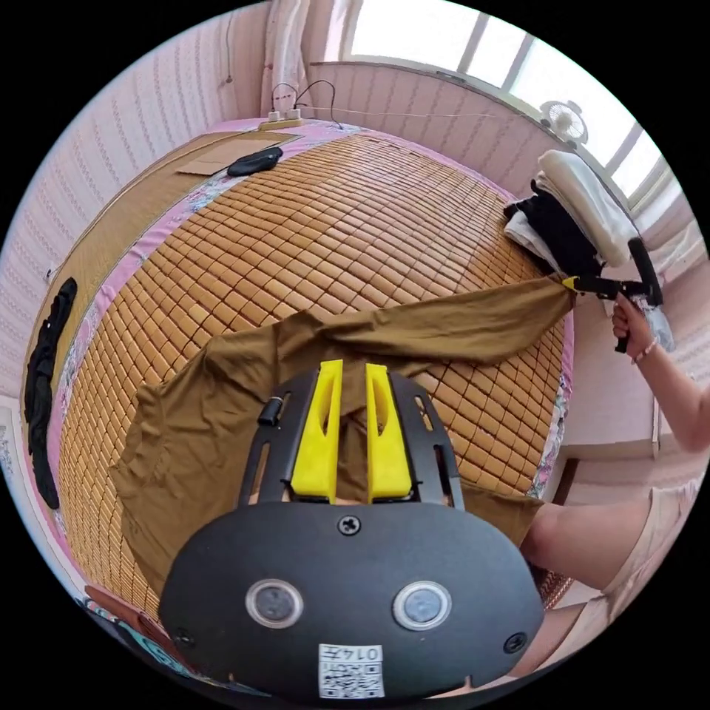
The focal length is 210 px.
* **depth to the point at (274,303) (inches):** 11.6
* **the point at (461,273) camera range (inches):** 14.0
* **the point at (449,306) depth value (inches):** 12.8
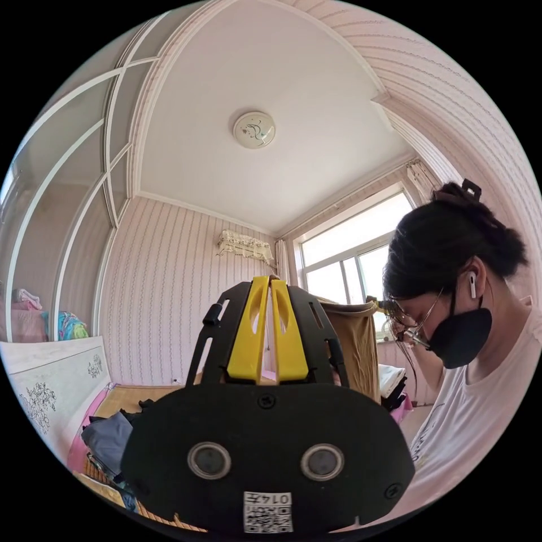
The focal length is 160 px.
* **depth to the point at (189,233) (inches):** 90.7
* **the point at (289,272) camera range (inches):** 125.3
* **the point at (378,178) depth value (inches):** 69.8
